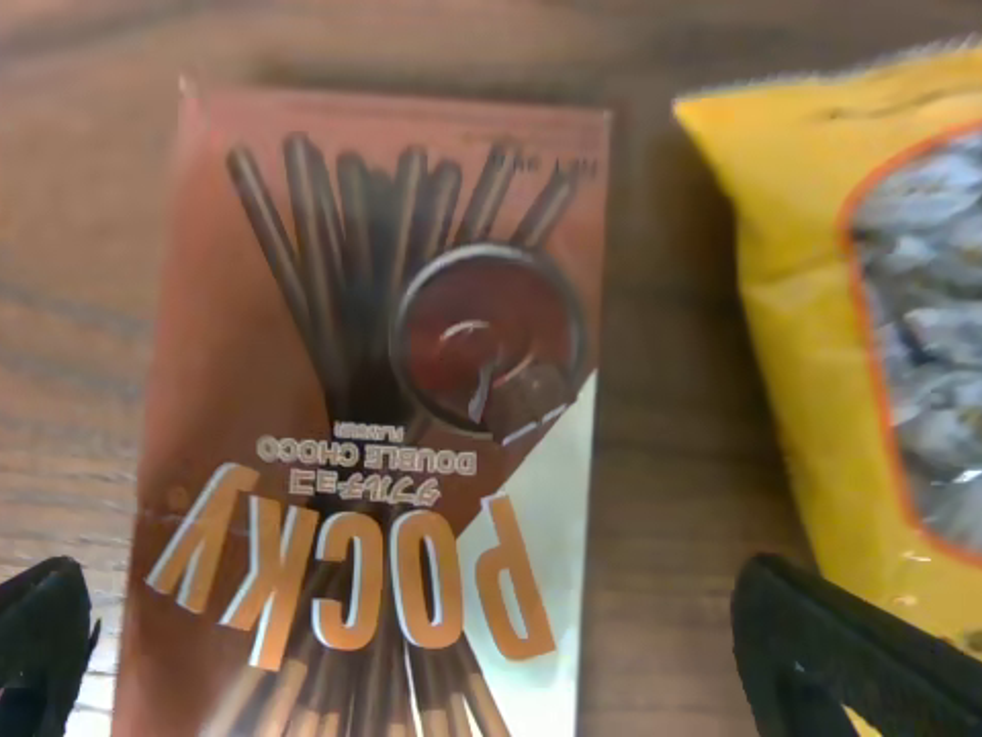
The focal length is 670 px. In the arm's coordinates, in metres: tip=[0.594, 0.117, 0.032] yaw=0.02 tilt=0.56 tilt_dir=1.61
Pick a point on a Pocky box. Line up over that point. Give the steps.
Pocky box: at (389, 412)
Spot straight below the gripper: (400, 594)
Gap right in the picture ~ -0.002 m
Gap up in the picture ~ 0.029 m
Picture right, in the arm's axes = (cos(yaw), sin(yaw)) = (cos(0.02), sin(0.02)) = (1.000, 0.020)
Picture up, in the arm's axes = (-sin(yaw), cos(yaw)) = (-0.020, 1.000)
Move = gap right * picture right + gap up * picture up = -0.002 * (1.000, 0.020) + 0.029 * (-0.020, 1.000) = (-0.003, 0.029) m
Target = tip + move = (0.594, 0.117) + (-0.003, 0.029) = (0.591, 0.146) m
Distance to move = sqrt((-0.003)**2 + 0.029**2) = 0.029 m
Lined up before the move (within 0.02 m)? 0.029 >= 0.02, so no
